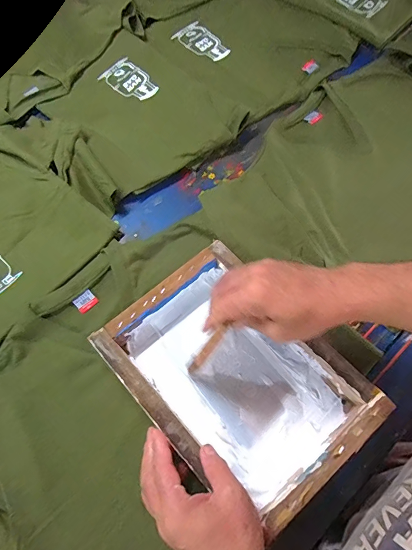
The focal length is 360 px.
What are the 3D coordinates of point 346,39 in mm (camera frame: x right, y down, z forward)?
(278, -465, 713)

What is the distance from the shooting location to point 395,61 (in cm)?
68.5

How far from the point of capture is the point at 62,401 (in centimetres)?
47.1

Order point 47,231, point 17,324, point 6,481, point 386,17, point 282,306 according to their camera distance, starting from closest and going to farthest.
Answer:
point 282,306 → point 6,481 → point 17,324 → point 47,231 → point 386,17

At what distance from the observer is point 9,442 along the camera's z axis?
1.473 feet

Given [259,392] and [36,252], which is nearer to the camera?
[259,392]

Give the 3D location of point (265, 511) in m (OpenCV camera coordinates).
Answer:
(0.063, 0.254, 0.387)

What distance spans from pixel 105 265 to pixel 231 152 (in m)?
0.290

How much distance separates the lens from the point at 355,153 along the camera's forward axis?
2.020 ft

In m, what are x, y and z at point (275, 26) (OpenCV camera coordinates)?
(0.145, -0.521, 0.756)

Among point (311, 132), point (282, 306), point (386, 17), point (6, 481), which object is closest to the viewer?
point (282, 306)

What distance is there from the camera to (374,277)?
349 millimetres

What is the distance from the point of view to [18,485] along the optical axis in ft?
1.423

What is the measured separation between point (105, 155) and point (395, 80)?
55.5cm

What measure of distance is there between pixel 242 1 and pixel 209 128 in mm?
406

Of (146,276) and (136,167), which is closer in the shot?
(146,276)

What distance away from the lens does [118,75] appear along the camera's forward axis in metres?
0.704

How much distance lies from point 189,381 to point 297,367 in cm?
14.5

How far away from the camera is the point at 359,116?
64.3 cm

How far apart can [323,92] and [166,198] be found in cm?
36.1

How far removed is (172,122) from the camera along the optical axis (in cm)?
63.5

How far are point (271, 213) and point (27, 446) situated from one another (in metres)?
0.457
